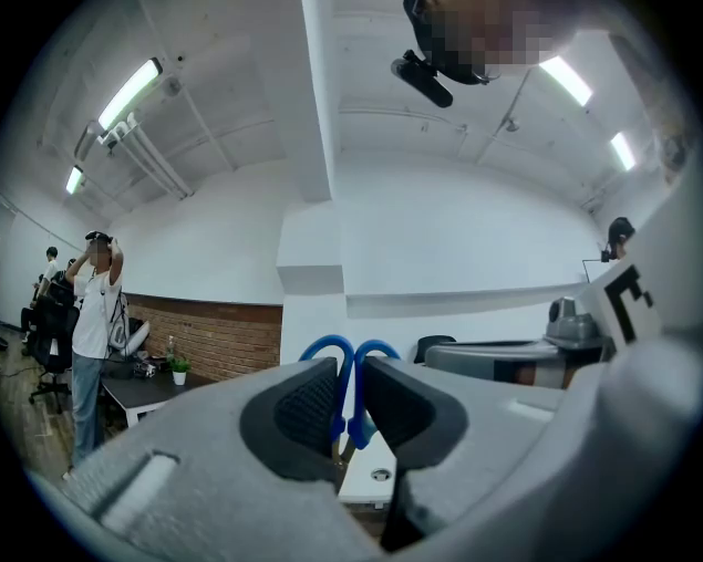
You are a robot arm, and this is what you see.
**Question:** Next: depth of the spot at pixel column 465, row 162 minus depth of the spot at pixel column 495, row 229.
**Answer:** about 0.32 metres

**Question:** The spot at pixel column 425, row 172 to the spot at pixel column 248, row 227, how far?
**Answer:** about 1.81 metres

**Question:** Could you figure out which of the spot at pixel column 336, row 125 and the spot at pixel column 425, row 172 is farther away?
**Answer:** the spot at pixel column 425, row 172

**Question:** How big is the depth gap between the spot at pixel column 248, row 227 and the spot at pixel column 393, row 342?
**Answer:** about 0.18 metres

**Question:** Where along the depth axis is the spot at pixel column 355, row 325, counting from the camera?
**Answer:** about 1.16 metres

**Question:** what is distance between the spot at pixel column 393, row 342 and the spot at pixel column 336, row 125
**Answer:** about 1.98 metres

